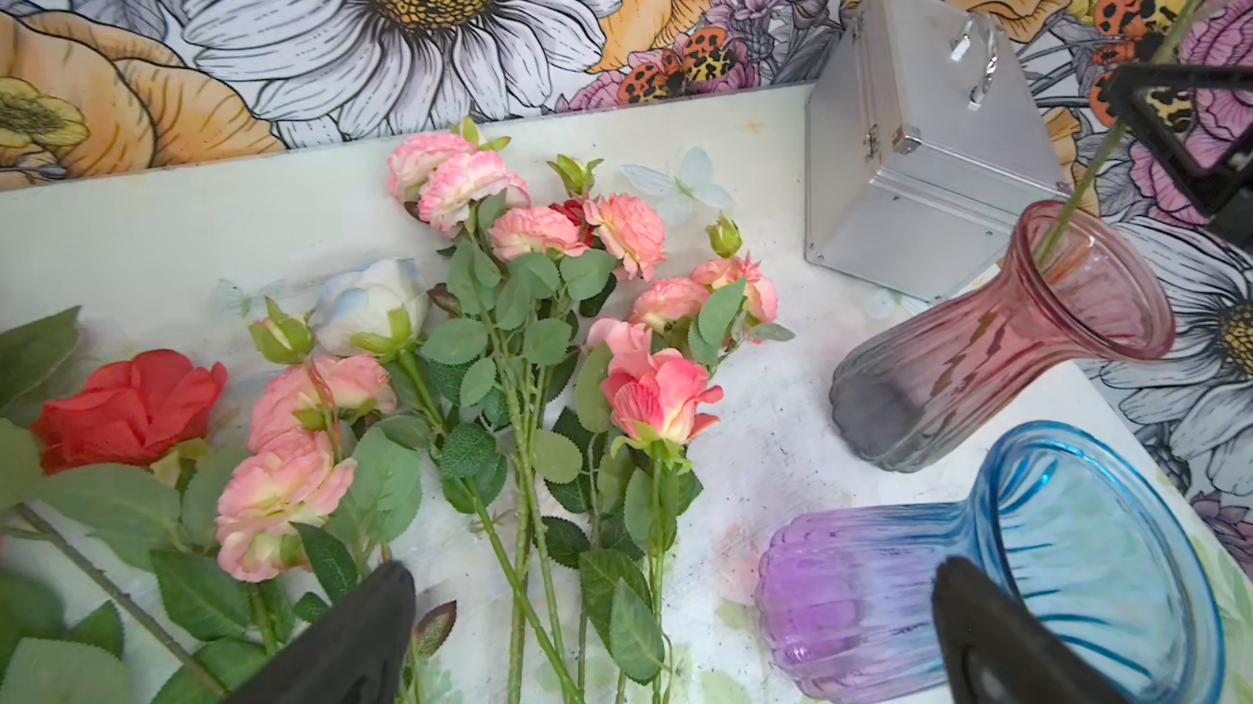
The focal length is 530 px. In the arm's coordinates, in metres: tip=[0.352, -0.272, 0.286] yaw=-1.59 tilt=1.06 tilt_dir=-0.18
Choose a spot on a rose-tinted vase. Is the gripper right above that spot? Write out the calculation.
Rose-tinted vase: pixel (925, 380)
Where the gripper would land: (556, 638)
Offset right in the image: about 0.237 m
Offset up in the image: about 0.147 m
Image right, in the arm's axes = (cos(yaw), sin(yaw)) = (cos(-1.59), sin(-1.59)) = (-0.019, -1.000)
Image up, in the arm's axes = (-sin(yaw), cos(yaw)) = (1.000, -0.019)
Move = offset right * image right + offset up * image up = 0.237 * (-0.019, -1.000) + 0.147 * (1.000, -0.019) = (0.142, -0.240) m
Target = tip + move = (0.352, -0.272) + (0.142, -0.240) = (0.494, -0.512) m
Length of the move = sqrt(0.142^2 + (-0.240)^2) = 0.279 m
Lined up (within 0.02 m)? 0.279 >= 0.02, so no
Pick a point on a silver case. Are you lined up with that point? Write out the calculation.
Silver case: pixel (925, 173)
Where the gripper would land: (556, 638)
Offset right in the image: about 0.254 m
Offset up in the image: about 0.303 m
Image right, in the arm's axes = (cos(yaw), sin(yaw)) = (cos(-1.59), sin(-1.59)) = (-0.019, -1.000)
Image up, in the arm's axes = (-sin(yaw), cos(yaw)) = (1.000, -0.019)
Move = offset right * image right + offset up * image up = 0.254 * (-0.019, -1.000) + 0.303 * (1.000, -0.019) = (0.298, -0.260) m
Target = tip + move = (0.352, -0.272) + (0.298, -0.260) = (0.650, -0.532) m
Length of the move = sqrt(0.298^2 + (-0.260)^2) = 0.395 m
Lined up (within 0.02 m)? 0.395 >= 0.02, so no
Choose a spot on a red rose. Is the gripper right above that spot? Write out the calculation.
Red rose: pixel (144, 403)
Where the gripper would land: (556, 638)
Offset right in the image: about -0.230 m
Offset up in the image: about 0.100 m
Image right, in the arm's axes = (cos(yaw), sin(yaw)) = (cos(-1.59), sin(-1.59)) = (-0.019, -1.000)
Image up, in the arm's axes = (-sin(yaw), cos(yaw)) = (1.000, -0.019)
Move = offset right * image right + offset up * image up = -0.230 * (-0.019, -1.000) + 0.100 * (1.000, -0.019) = (0.104, 0.228) m
Target = tip + move = (0.352, -0.272) + (0.104, 0.228) = (0.456, -0.044) m
Length of the move = sqrt(0.104^2 + 0.228^2) = 0.251 m
Lined up (within 0.02 m)? 0.251 >= 0.02, so no
